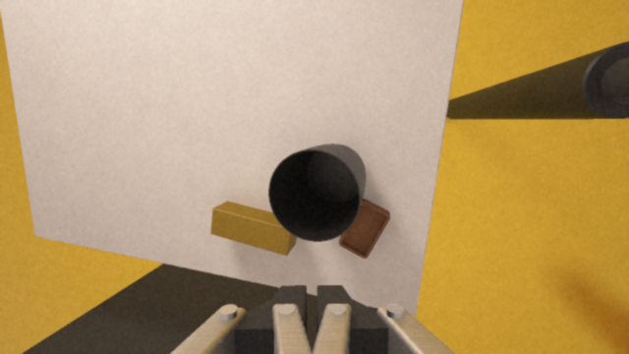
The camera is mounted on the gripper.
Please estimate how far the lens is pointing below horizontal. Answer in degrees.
72°
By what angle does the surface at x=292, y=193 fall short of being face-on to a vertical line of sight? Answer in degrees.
88°
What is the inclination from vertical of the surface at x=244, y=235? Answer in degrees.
90°
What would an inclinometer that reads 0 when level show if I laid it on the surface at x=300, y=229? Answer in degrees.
90°
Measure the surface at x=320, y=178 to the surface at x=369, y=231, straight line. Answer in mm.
117 millimetres
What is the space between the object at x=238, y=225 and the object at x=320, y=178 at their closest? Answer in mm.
53 millimetres
